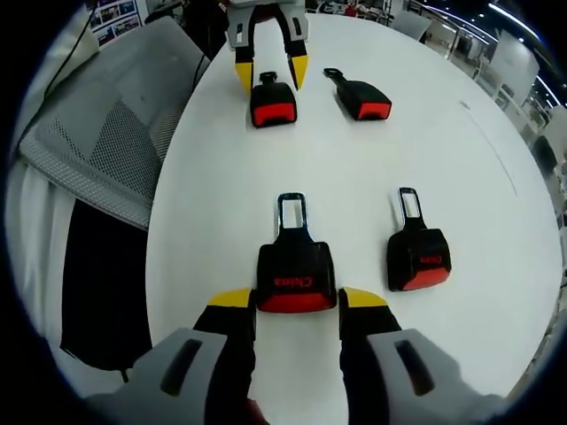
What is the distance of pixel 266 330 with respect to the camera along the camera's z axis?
0.382 ft

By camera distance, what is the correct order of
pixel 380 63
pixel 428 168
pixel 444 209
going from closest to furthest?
pixel 444 209, pixel 428 168, pixel 380 63

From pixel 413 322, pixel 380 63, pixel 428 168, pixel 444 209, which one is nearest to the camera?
pixel 413 322

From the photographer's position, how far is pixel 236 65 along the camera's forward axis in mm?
172

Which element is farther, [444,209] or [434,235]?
[444,209]

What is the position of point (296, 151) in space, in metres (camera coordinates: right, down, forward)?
(0.008, -0.061, 0.183)

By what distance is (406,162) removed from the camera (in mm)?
176

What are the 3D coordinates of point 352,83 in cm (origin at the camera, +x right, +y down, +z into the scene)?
(8.6, -17.3, 19.9)

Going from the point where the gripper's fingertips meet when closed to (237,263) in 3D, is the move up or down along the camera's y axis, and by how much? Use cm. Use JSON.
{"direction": "up", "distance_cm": 2.2}

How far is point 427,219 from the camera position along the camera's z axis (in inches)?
5.81

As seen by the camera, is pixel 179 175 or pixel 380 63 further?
pixel 380 63

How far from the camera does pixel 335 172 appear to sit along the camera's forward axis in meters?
0.171

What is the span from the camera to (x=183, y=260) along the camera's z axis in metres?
0.139

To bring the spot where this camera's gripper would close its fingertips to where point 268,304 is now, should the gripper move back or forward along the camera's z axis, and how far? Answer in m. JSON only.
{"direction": "back", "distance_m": 0.019}

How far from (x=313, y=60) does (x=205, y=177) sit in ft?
1.095

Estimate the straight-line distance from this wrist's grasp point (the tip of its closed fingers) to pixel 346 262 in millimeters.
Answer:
48

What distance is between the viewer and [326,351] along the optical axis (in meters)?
0.108

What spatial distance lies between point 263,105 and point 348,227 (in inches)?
5.72

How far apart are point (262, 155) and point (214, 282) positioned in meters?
0.127

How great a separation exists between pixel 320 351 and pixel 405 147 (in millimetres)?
229

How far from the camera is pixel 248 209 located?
6.19 inches

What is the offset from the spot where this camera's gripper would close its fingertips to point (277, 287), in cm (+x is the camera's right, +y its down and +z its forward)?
(-1.0, -1.6, -1.8)

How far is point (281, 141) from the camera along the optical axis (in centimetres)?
19.0

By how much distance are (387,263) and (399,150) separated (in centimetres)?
13.3

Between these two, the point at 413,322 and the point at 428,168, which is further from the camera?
the point at 428,168

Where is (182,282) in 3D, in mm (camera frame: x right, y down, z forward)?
(-89, 59, 131)

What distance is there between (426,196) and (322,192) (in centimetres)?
11.5
